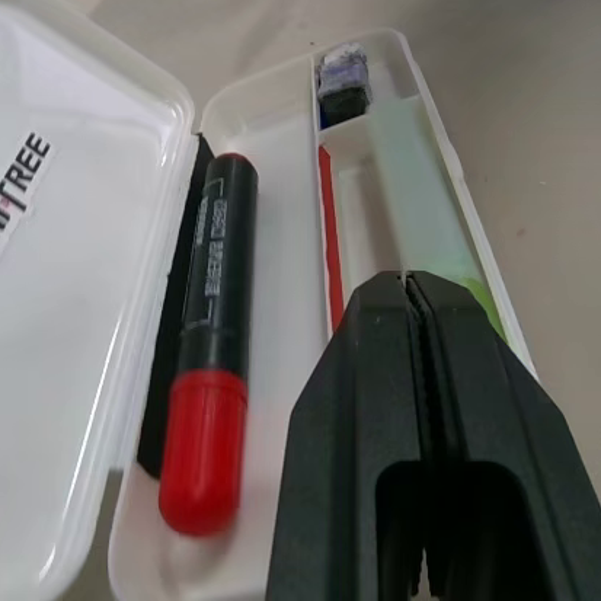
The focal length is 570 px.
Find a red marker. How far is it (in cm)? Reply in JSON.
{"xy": [201, 469], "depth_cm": 12.5}
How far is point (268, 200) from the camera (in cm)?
20.8
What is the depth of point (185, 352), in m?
0.143
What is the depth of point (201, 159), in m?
0.213
